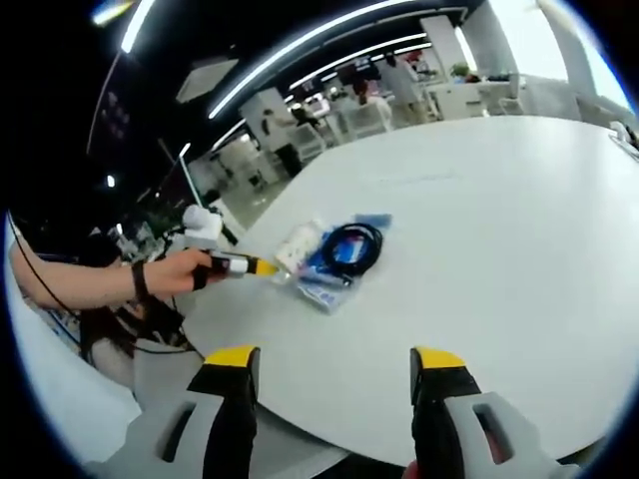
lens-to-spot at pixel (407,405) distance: 0.173 meters
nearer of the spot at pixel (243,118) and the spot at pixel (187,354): the spot at pixel (187,354)
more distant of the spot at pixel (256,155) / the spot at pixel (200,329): the spot at pixel (256,155)
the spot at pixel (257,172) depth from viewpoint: 4.118 meters
